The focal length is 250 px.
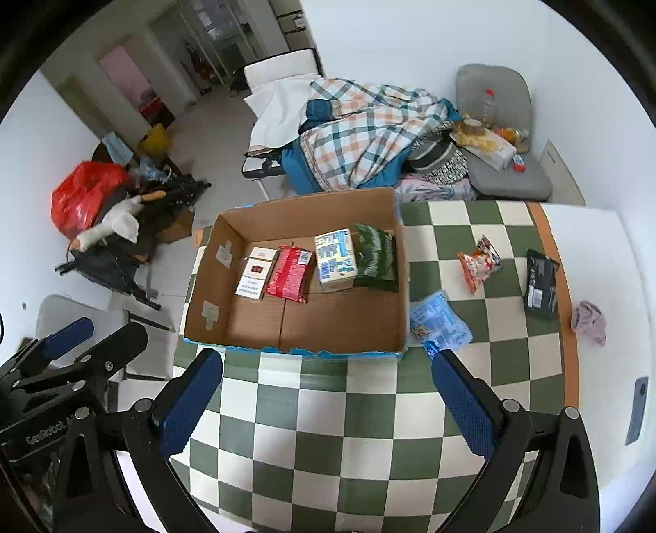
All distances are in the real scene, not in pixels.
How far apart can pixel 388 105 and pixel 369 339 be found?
960 millimetres

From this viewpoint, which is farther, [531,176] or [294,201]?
[531,176]

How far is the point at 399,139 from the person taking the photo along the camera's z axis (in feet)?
2.619

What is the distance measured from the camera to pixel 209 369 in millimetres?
92

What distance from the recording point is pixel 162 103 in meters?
3.172

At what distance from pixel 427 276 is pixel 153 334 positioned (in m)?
1.769

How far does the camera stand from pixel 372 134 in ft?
2.700

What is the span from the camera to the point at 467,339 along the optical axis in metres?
0.325

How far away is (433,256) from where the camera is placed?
422mm

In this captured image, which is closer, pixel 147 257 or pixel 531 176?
pixel 531 176

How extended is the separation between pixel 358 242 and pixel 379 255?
0.093 metres

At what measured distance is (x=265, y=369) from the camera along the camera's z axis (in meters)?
0.420

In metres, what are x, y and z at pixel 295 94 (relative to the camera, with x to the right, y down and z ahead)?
(-0.144, -0.884, 0.973)

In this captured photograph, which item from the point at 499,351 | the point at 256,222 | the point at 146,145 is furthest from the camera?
the point at 146,145

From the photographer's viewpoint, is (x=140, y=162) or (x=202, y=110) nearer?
(x=140, y=162)

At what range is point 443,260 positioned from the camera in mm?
413

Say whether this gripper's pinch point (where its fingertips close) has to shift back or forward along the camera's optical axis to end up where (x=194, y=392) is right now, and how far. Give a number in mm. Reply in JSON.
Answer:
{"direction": "back", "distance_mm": 50}

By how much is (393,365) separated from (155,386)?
161.5 centimetres

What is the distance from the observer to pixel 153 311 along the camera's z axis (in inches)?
59.64

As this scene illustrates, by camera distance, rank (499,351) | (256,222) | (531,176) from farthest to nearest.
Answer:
(531,176), (256,222), (499,351)

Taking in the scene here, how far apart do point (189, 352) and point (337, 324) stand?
0.330 meters

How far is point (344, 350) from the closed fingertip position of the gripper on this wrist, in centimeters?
27.4

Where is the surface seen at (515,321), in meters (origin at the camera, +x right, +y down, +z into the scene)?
(0.322, 0.073, 0.337)

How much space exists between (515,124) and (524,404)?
1.143m

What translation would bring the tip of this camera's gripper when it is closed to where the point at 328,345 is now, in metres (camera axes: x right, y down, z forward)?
(0.003, 0.072, 0.271)

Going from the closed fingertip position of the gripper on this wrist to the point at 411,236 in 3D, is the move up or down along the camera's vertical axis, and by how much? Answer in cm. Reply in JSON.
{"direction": "up", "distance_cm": 11.4}

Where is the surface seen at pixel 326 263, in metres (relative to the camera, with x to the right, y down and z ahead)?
(0.001, -0.025, 0.408)
